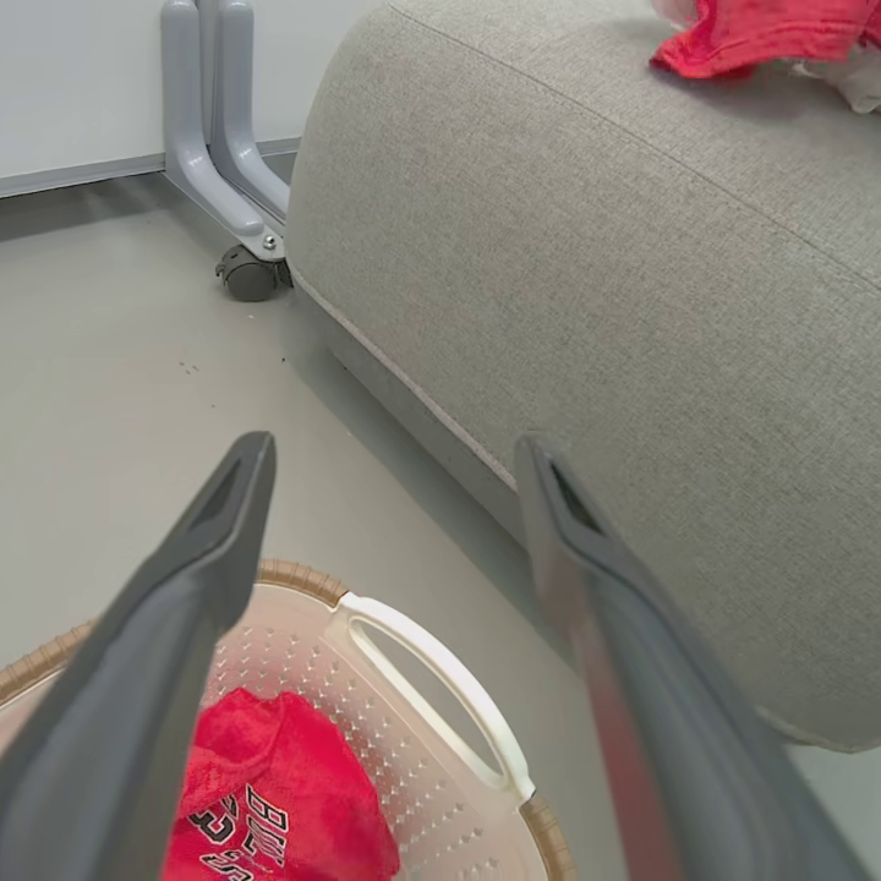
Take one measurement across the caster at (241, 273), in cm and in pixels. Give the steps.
Actual span ≈ 6.5 cm
Opposite edges: (218, 264), (276, 287)
Span in the image = sqrt((276 - 218)^2 + (287 - 264)^2) = 62 px
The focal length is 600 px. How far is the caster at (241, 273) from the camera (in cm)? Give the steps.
Distance = focal length * actual span / span in the image = 600 * 6.5 / 62 = 62.9 cm
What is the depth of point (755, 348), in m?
0.277
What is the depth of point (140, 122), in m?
0.636
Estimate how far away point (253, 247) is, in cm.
62.9
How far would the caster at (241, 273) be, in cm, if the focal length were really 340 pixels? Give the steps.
Distance = focal length * actual span / span in the image = 340 * 6.5 / 62 = 35.6 cm
